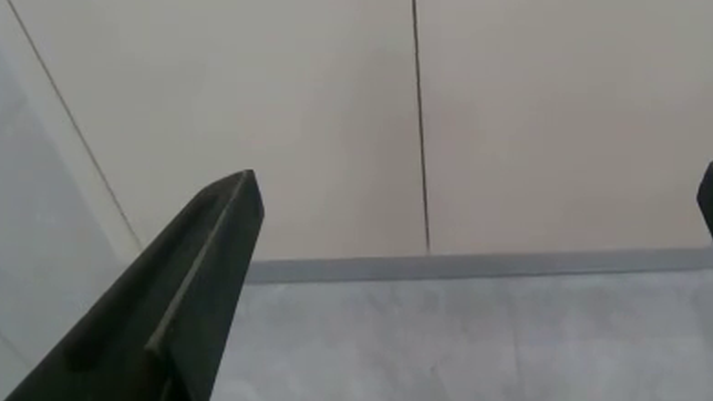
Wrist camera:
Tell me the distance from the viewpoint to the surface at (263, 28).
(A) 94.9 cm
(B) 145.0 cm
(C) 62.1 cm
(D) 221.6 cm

C

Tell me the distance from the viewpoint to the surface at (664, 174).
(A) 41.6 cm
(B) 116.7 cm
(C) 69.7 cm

C

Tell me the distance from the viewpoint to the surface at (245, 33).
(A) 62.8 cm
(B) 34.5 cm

A

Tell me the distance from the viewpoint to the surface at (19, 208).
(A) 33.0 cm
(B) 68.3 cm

B

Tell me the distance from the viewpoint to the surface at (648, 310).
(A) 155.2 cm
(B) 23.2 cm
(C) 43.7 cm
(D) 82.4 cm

D

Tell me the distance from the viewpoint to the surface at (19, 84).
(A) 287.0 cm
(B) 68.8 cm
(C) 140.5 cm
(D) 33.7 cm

B

